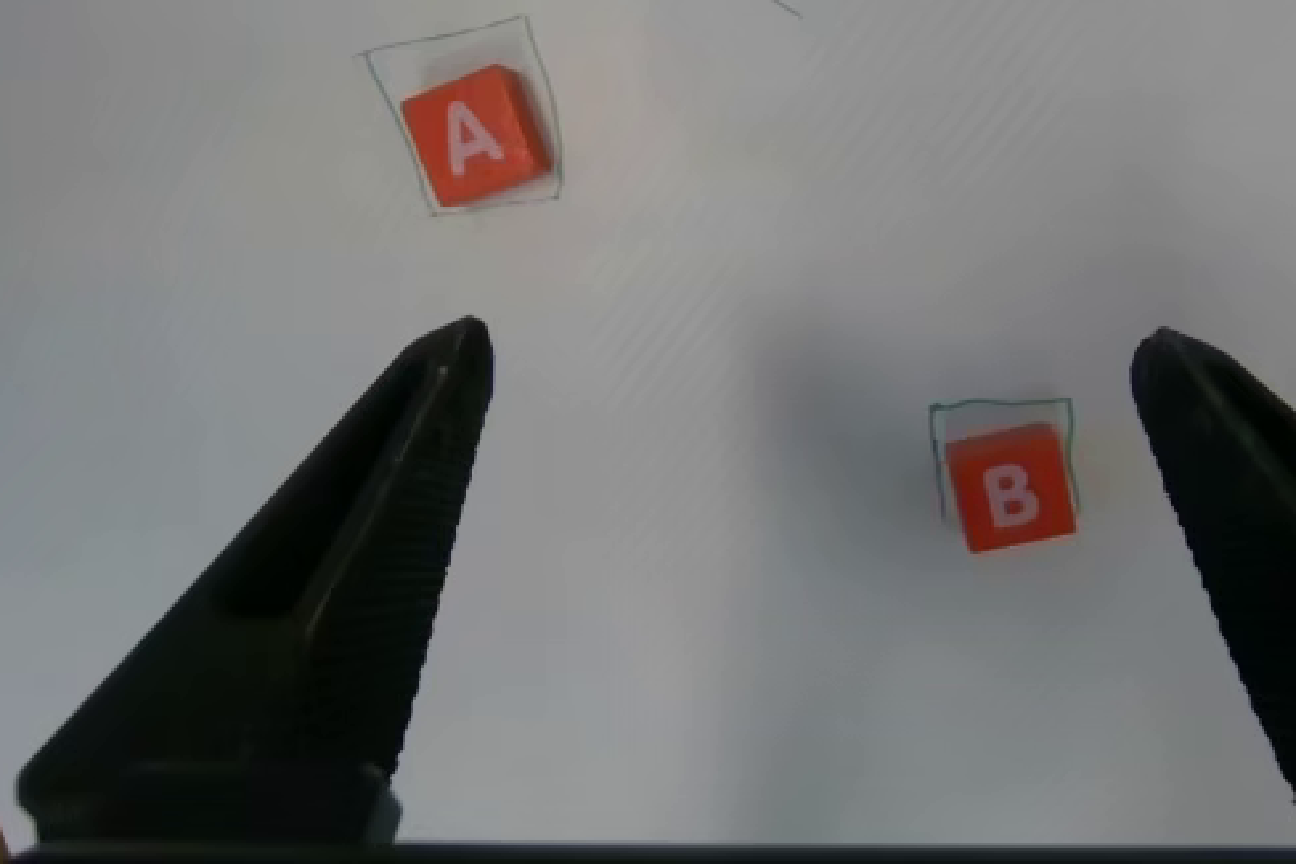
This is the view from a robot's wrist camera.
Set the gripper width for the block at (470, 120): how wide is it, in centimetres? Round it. I'd estimate 3 cm.
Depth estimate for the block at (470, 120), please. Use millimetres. Its depth is about 227 mm.
